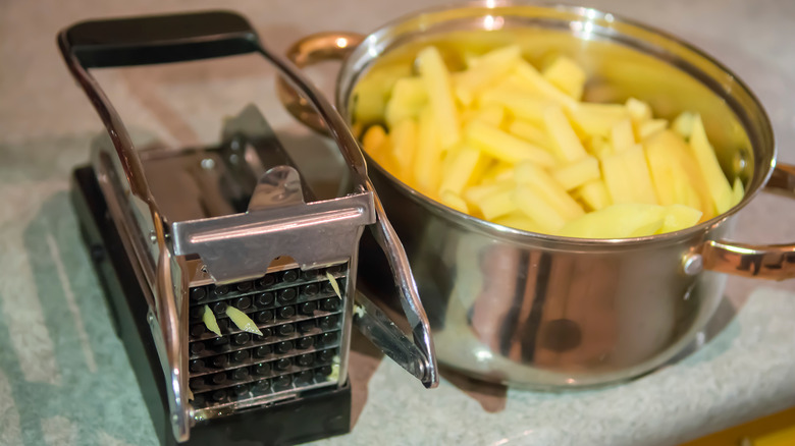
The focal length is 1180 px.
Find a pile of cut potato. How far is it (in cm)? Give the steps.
Location: (545, 150)
Edges: (383, 113), (741, 196)
Size in the image = √((741 - 383)² + (196 - 113)²) = 367 px
Actual size ≈ 19.1 cm
Depth = focal length × actual size / size in the image = 1180 × 19.1 / 367 = 61.4 cm
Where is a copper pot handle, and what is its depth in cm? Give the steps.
Location: (310, 57)
Edges: (293, 115), (332, 32)
Size in the image = √((332 - 293)² + (115 - 32)²) = 92 px
Actual size ≈ 5.0 cm
Depth = focal length × actual size / size in the image = 1180 × 5.0 / 92 = 64.1 cm
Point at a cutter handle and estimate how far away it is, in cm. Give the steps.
Location: (159, 40)
Edges: (65, 44), (255, 34)
Size in the image = √((255 - 65)² + (44 - 34)²) = 190 px
Actual size ≈ 9.2 cm
Depth = focal length × actual size / size in the image = 1180 × 9.2 / 190 = 57.1 cm
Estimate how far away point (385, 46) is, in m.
0.637
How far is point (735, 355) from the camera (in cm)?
61.0
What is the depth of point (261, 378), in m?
0.507
